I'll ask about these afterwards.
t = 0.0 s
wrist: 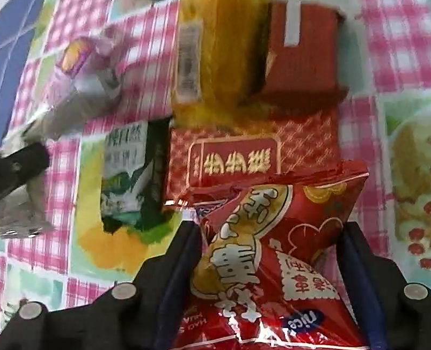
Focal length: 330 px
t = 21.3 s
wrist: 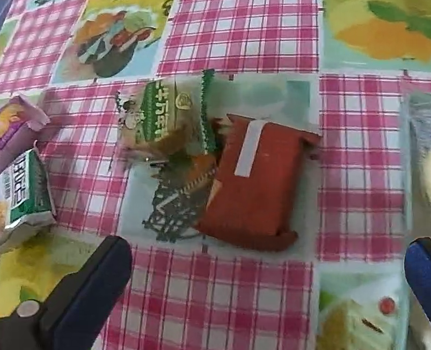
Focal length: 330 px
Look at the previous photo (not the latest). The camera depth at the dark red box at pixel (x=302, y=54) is 17.3cm.
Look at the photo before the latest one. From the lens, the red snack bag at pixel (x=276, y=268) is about 9.3cm away.
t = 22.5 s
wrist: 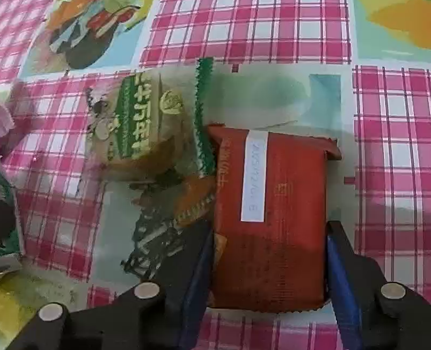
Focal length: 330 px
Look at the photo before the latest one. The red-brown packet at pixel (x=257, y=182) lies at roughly 16.4cm from the camera.
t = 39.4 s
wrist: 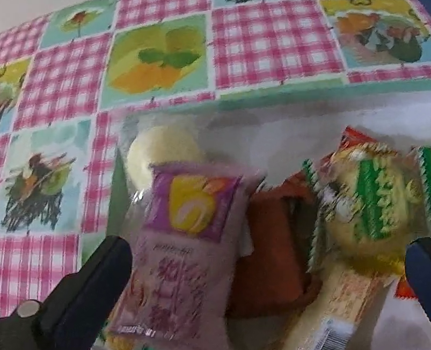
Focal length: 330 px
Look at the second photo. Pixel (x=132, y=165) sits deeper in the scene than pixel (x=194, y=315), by 4.9cm.
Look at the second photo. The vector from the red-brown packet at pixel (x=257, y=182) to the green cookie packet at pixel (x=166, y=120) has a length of 7.3cm.
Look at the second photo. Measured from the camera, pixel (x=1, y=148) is 22.9cm away.
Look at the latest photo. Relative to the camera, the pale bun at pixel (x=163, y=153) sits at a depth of 22.7cm.
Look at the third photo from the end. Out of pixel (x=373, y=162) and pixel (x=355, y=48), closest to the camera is pixel (x=373, y=162).
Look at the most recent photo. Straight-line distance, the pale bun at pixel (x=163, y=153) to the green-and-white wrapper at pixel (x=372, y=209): 14.1cm.
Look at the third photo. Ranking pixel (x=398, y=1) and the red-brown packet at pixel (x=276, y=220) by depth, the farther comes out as pixel (x=398, y=1).
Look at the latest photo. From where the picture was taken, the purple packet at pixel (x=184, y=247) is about 14.5cm away.
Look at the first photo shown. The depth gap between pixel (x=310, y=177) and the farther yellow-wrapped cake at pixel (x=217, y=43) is 6.5cm.
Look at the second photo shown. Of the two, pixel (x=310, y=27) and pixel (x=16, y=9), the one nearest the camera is pixel (x=310, y=27).
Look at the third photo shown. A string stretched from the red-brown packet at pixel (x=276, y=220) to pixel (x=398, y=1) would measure 14.9cm.
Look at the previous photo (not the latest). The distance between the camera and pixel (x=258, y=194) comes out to 11.6cm.
